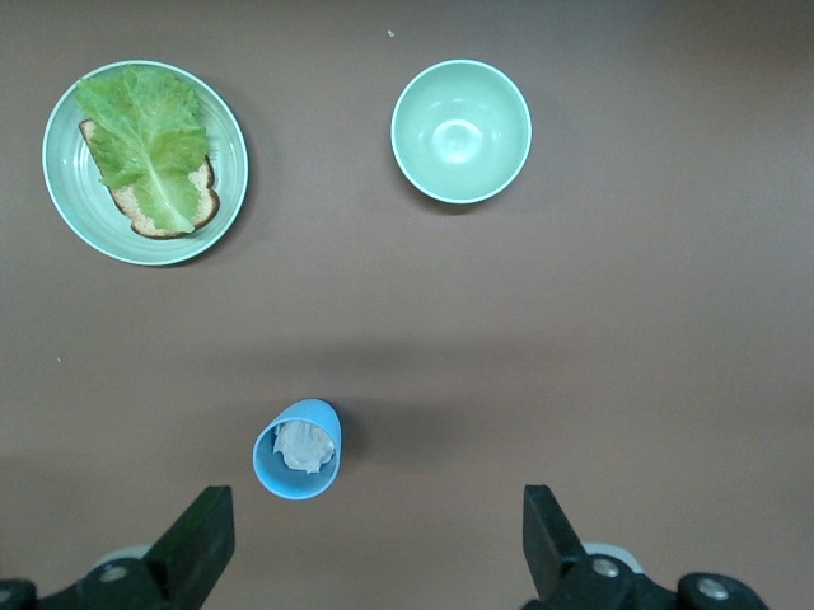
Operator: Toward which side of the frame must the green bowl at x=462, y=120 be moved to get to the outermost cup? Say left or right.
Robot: Left
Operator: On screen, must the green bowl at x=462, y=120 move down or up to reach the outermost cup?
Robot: Down
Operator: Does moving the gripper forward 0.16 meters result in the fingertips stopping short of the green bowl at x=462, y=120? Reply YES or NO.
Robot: YES
